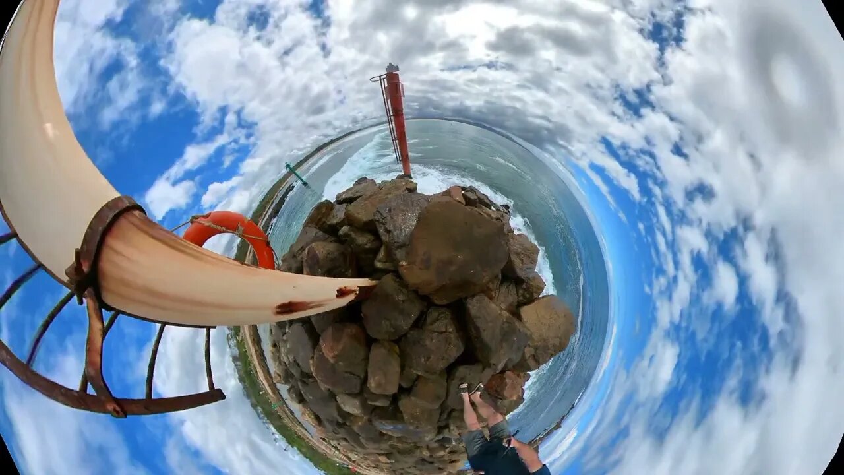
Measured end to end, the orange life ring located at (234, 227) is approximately 0.7 meters.
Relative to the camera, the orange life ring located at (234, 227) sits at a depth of 5.0 meters.
